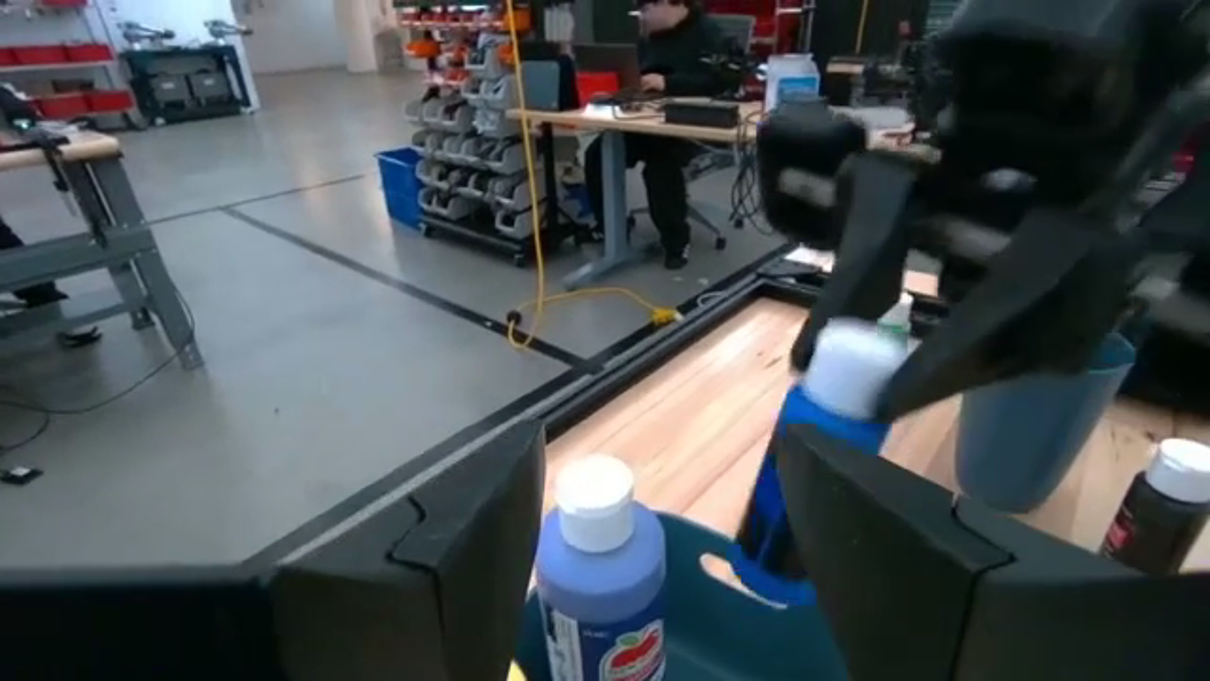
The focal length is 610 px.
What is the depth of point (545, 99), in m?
2.53
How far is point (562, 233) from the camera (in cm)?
327.4
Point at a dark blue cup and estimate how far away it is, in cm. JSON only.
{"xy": [1027, 417], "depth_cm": 37.0}
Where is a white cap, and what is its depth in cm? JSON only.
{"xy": [594, 483], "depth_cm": 21.2}
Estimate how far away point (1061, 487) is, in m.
0.44
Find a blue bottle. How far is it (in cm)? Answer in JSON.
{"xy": [602, 530], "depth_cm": 20.9}
